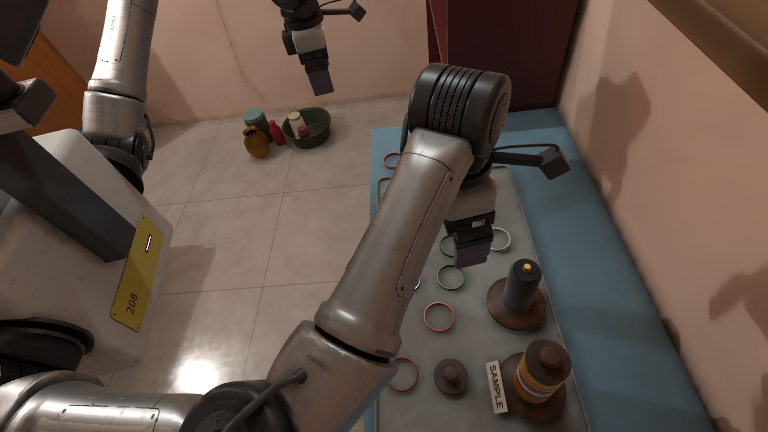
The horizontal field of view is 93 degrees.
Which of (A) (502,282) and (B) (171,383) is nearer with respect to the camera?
(A) (502,282)

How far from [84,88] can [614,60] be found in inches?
102.51

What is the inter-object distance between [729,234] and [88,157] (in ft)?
3.134

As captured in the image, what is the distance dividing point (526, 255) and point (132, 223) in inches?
29.89

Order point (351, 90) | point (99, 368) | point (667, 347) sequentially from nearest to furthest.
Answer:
point (99, 368) < point (667, 347) < point (351, 90)

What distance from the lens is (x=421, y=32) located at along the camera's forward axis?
86.00 inches

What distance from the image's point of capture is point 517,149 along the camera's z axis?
970 millimetres

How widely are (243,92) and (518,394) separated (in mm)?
2508

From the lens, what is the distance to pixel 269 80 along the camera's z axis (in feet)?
7.962

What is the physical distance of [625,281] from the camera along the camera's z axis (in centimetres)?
71.1

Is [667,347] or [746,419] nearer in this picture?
[746,419]

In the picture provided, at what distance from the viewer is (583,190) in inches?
33.79

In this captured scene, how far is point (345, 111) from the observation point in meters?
2.508

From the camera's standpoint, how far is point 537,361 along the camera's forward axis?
503 mm

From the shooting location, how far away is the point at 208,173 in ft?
7.579

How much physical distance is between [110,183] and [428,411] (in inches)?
26.04

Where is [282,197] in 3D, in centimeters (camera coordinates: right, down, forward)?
(-57.9, -10.6, 208.6)

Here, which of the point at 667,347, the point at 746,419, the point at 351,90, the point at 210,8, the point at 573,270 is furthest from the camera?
the point at 351,90

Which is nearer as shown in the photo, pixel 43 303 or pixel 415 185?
pixel 415 185

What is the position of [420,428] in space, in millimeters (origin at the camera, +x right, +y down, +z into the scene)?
(60, 351, 603)

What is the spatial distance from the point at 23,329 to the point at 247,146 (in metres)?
1.908

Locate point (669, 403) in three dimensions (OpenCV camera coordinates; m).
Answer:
(0.453, 0.298, 0.581)

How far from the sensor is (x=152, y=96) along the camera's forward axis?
2.517m
